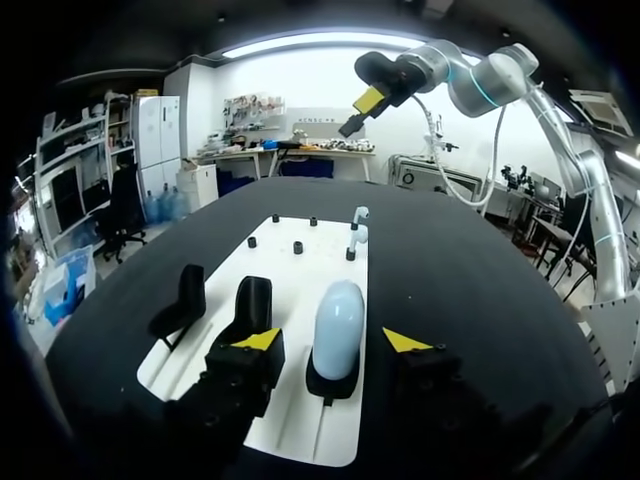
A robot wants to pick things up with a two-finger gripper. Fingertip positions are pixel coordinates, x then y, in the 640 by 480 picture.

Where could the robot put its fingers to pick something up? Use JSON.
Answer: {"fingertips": [[293, 344], [379, 350]]}

